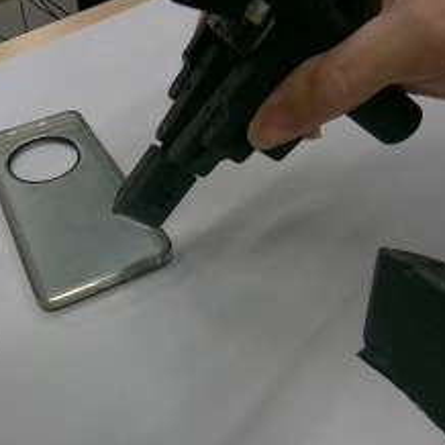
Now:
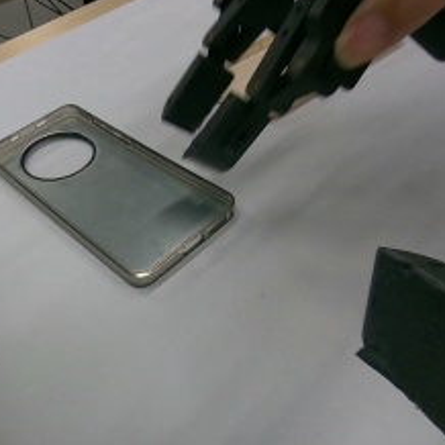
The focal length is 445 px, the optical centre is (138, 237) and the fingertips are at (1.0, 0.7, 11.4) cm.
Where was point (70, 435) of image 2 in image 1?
[27, 442]
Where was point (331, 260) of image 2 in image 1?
[283, 286]
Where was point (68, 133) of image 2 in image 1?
[62, 138]
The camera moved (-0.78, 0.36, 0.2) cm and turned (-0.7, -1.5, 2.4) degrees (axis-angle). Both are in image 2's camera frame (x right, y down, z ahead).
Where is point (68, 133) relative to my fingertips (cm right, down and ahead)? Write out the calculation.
Match in image 1: (62, 138)
Lens distortion: small
With the camera's turn undone = (62, 138) rotated by (0.7, 1.5, -2.4) degrees = (70, 136)
Parallax in y = 136 - 133 = 3 px, too small to triangulate
Depth: about 33.4 cm
Right of the camera = (x - centre x) * depth / focal length = (68 - 138) * 33.4 / 445 = -5.3 cm
Down from the camera = (y - centre y) * depth / focal length = (133 - 237) * 33.4 / 445 = -7.8 cm
From the fingertips = (right, down, depth) - fingertips = (-5.3, -7.8, 33.4) - (1.0, 0.7, 11.4) = (-6.3, -8.5, 22.0) cm
Between the fingers? no
